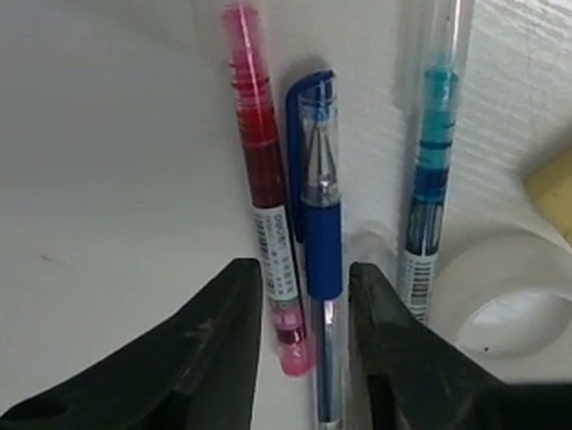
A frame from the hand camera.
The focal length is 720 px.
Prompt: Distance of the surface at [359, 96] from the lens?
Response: 7.1 in

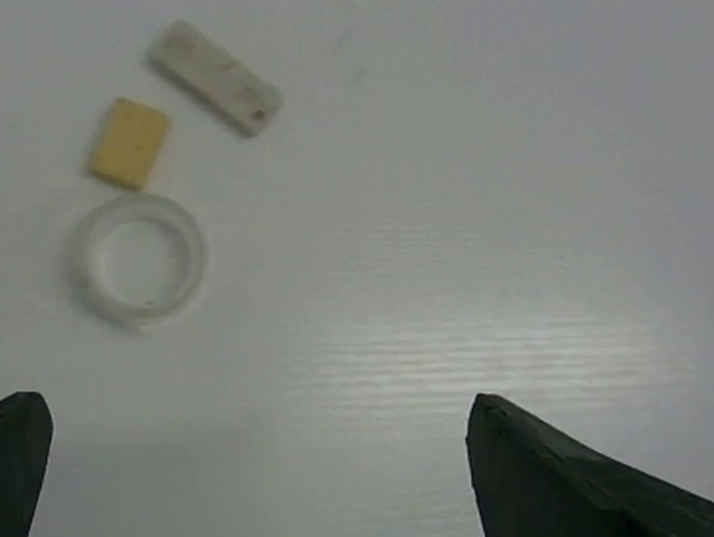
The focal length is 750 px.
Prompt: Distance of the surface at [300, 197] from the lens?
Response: 12.4 in

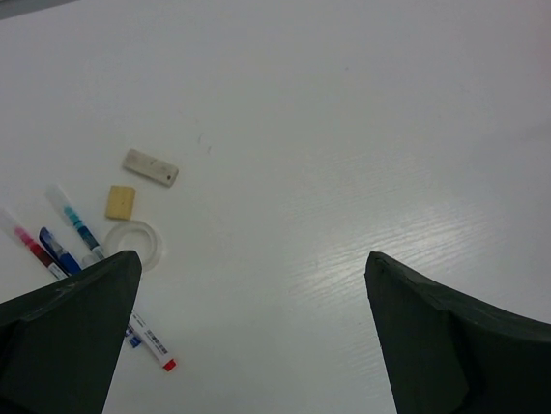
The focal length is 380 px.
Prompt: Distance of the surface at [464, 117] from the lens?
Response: 16.1 in

